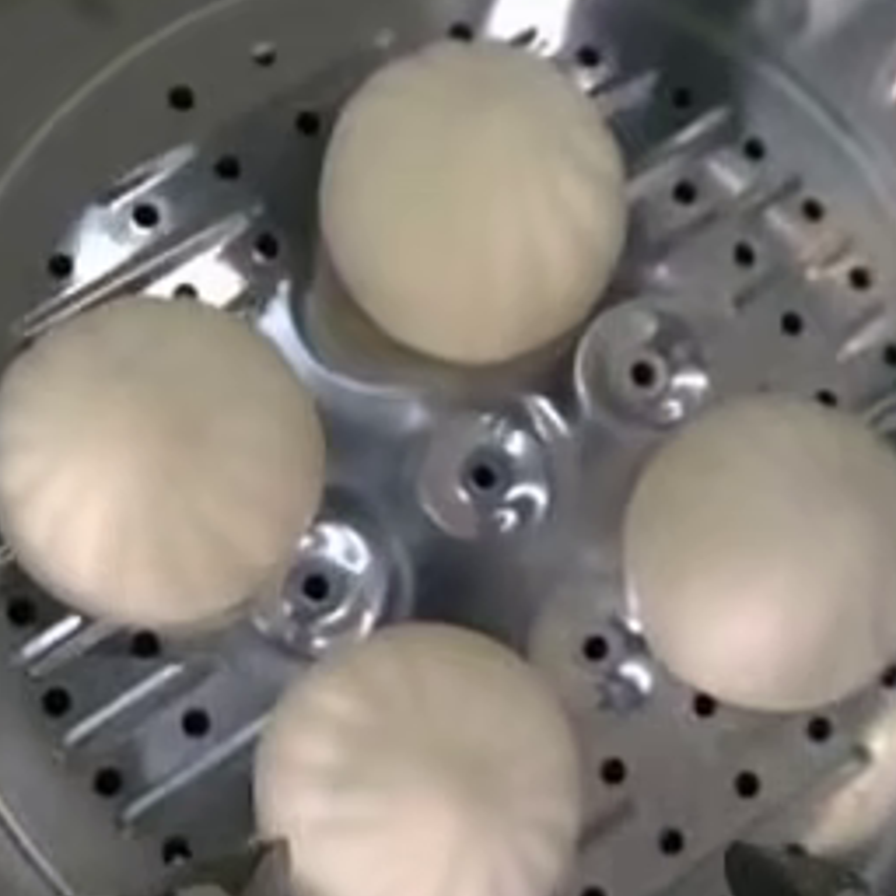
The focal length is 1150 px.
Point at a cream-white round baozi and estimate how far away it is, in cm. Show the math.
Pixel: (470, 173)
Edge pixels: (403, 61), (543, 340)
Span in the image = sqrt((543 - 403)**2 + (340 - 61)**2) = 312 px
Physical span ~ 7.2 cm
Depth = focal length * physical span / span in the image = 1150 * 7.2 / 312 = 26.5 cm
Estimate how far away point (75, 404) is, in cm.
23.8
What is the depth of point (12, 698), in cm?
27.3
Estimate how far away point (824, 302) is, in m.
0.310
